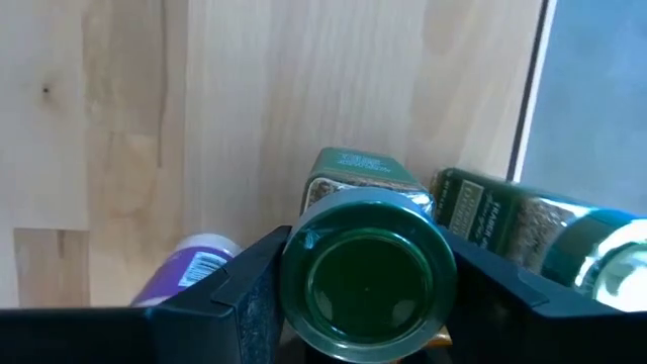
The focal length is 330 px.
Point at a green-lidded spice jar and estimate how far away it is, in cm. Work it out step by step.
Pixel: (347, 168)
Edge pixels: (307, 179), (418, 182)
Size in the image = sqrt((418 - 307)**2 + (182 - 179)**2) = 111 px
True size ~ 3.7 cm
Depth = focal length * true size / size in the image = 330 * 3.7 / 111 = 11.0 cm
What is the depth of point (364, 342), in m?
0.08
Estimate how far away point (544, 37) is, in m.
0.23
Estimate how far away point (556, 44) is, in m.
0.25
